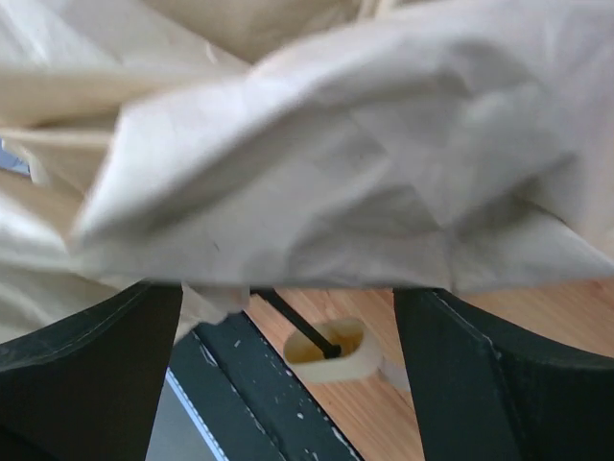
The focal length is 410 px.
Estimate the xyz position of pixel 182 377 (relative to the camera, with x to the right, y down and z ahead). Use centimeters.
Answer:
(-15.0, 17.7, 48.7)

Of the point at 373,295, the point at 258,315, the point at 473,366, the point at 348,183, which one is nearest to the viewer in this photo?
the point at 473,366

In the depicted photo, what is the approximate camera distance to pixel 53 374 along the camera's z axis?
67mm

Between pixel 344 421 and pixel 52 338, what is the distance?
0.39 metres

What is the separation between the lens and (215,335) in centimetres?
48.6

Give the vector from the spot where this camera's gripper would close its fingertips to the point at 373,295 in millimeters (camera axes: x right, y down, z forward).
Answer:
(82, 50, 283)

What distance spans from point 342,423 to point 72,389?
38.6 cm

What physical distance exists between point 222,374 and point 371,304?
0.624ft

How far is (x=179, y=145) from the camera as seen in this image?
9.3cm

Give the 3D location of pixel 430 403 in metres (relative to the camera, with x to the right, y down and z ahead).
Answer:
(0.032, 0.046, 0.110)

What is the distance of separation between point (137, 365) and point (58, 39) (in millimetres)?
92

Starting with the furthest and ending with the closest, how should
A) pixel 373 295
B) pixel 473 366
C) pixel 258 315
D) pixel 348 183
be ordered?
pixel 258 315, pixel 373 295, pixel 348 183, pixel 473 366

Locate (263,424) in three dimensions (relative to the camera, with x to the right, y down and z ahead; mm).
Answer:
(-47, 207, 439)

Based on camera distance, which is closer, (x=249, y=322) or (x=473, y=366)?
(x=473, y=366)

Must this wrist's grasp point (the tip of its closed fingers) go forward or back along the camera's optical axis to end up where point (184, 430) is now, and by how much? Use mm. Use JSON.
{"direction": "forward", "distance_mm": 323}

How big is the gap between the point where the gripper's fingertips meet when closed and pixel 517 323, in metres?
0.31

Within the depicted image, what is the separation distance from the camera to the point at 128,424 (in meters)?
0.10

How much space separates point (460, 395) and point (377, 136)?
0.202 feet

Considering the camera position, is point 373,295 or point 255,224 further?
point 373,295

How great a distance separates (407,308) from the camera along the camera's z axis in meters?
0.13

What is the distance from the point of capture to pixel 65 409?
0.233 feet

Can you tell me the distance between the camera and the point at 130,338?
0.10 metres

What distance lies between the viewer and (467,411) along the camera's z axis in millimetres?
87

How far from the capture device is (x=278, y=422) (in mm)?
434

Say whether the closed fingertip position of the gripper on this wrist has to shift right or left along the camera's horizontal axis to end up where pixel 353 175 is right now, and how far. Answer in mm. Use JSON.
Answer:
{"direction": "right", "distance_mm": 25}

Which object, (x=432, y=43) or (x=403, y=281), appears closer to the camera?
(x=432, y=43)

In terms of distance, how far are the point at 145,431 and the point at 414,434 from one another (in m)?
0.34
